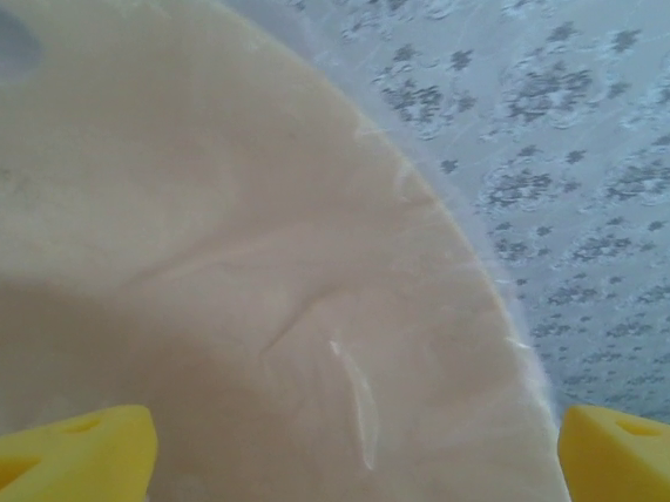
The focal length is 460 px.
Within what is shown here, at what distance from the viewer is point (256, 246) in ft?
0.620

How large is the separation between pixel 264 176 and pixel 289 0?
141 mm

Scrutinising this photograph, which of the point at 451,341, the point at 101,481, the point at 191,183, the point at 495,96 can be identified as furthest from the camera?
the point at 495,96

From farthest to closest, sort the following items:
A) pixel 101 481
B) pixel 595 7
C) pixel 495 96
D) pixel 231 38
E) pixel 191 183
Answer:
pixel 495 96 → pixel 595 7 → pixel 191 183 → pixel 231 38 → pixel 101 481

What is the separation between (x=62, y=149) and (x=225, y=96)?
6.2 cm

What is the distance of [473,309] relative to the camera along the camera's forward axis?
14.5cm

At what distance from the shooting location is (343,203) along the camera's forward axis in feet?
0.522

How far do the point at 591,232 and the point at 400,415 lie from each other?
11.89 inches

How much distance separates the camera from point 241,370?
0.228 metres

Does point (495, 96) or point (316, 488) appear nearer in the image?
point (316, 488)

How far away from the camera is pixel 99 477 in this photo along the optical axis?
0.075m

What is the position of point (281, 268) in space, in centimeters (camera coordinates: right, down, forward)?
(-2.2, 0.7, 18.8)

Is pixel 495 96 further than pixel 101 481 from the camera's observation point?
Yes

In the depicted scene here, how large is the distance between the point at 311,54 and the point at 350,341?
183 mm

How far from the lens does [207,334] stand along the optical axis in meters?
0.228

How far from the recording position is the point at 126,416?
0.085m

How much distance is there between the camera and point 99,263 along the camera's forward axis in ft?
0.702

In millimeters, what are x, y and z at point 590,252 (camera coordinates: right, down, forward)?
(231, 2, 406)

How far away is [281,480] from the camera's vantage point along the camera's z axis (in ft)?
0.735

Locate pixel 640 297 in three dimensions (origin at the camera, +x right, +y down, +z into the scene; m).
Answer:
(0.313, 0.048, 0.458)

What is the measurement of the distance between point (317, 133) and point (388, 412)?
0.103 meters

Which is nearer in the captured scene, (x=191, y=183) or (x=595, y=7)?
(x=191, y=183)

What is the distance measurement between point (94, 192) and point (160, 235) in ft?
0.101
